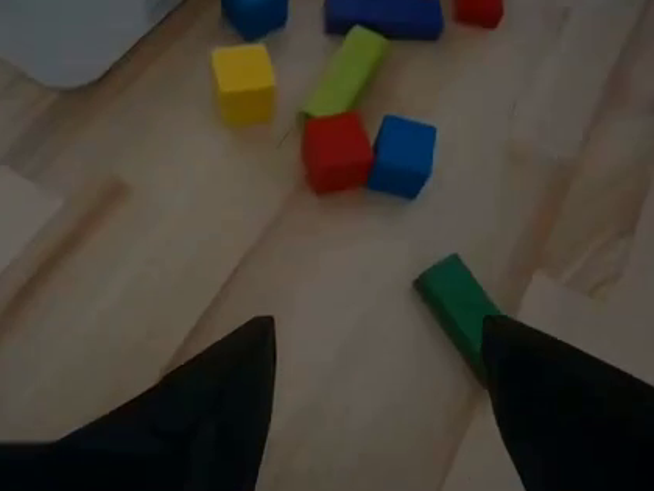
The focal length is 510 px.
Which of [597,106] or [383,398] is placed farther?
[597,106]

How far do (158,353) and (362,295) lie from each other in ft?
0.338

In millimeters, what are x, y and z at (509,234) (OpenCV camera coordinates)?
(104, -6, 285)

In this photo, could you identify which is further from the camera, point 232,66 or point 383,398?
point 232,66

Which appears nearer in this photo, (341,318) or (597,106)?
(341,318)

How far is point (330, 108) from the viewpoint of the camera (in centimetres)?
28.4

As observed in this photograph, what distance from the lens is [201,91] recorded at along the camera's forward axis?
29.6 cm

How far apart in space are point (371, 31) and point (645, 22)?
0.724 ft

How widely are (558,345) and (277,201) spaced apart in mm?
204

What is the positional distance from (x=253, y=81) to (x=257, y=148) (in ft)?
0.121

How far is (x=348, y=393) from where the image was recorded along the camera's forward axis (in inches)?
9.47

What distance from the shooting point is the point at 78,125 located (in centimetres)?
27.8

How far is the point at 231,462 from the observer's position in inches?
3.01

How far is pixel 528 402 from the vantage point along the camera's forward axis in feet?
0.275

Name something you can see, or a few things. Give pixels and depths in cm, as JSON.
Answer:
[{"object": "green bar", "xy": [453, 296], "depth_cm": 25.0}]

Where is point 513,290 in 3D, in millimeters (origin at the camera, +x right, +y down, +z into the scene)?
(101, 25, 272)

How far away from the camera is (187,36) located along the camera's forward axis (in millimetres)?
311

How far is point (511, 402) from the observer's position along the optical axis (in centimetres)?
9.0
